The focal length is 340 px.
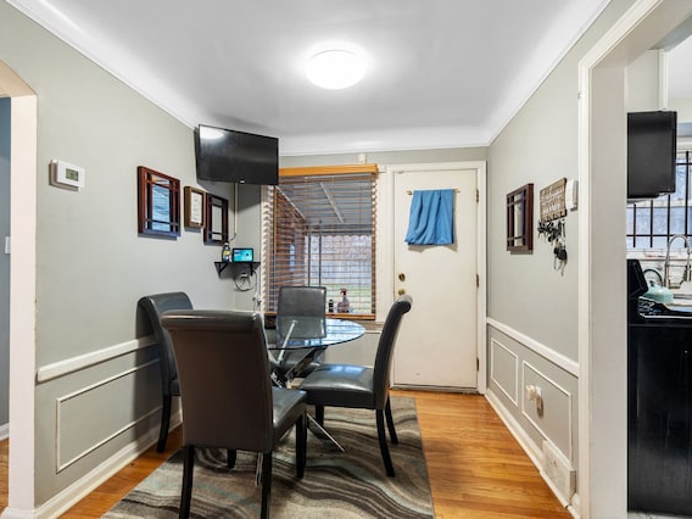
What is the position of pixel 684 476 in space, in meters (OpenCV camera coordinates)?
(1.56, 1.01, 1.64)

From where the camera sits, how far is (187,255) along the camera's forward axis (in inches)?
106

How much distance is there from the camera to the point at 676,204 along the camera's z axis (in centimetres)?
307

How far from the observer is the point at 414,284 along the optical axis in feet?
10.9

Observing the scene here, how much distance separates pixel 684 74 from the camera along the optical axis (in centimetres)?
256

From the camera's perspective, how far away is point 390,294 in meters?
3.34

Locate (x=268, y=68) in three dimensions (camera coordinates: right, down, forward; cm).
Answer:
(-50, -122, 217)

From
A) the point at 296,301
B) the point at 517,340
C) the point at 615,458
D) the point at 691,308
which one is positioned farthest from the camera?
the point at 296,301

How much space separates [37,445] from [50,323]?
0.55 m

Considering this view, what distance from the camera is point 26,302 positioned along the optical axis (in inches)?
58.8

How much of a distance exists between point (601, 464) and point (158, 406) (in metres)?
2.56

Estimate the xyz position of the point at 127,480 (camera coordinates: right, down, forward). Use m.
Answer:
(-1.21, 1.22, 1.84)

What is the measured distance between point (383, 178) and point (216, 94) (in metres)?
1.65

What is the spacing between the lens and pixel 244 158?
3.01 m

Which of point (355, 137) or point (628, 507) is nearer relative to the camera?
point (628, 507)

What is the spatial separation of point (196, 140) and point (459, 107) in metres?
2.17

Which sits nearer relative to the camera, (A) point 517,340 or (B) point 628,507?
(B) point 628,507

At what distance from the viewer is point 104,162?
1892 mm

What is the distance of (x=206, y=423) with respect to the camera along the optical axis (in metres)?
1.47

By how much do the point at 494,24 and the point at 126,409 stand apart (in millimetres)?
2995

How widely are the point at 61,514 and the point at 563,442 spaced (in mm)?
2522

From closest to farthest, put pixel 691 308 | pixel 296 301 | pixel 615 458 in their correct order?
pixel 615 458 → pixel 691 308 → pixel 296 301
